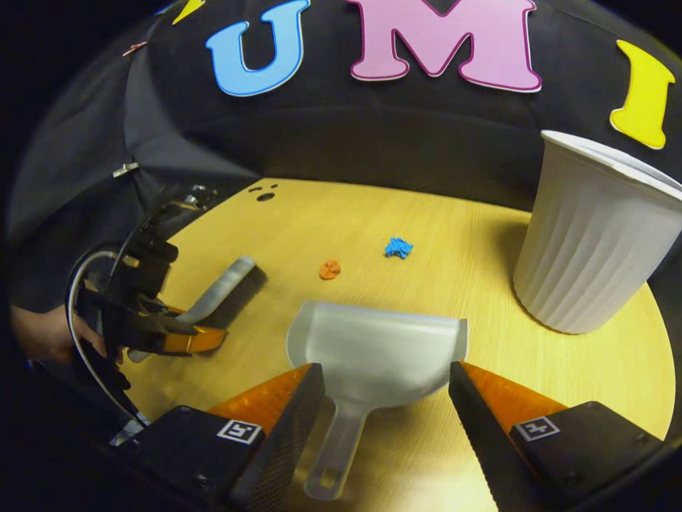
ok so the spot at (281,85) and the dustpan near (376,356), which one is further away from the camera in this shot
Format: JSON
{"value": "spot at (281,85)"}
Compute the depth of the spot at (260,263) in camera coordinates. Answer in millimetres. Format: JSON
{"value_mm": 451}
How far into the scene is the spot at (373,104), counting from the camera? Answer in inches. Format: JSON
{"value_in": 17.9}
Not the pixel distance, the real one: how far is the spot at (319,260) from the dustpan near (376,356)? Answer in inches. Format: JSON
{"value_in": 8.6}
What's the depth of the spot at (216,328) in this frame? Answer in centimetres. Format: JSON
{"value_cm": 33.2}
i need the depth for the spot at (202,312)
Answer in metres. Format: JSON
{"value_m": 0.320}
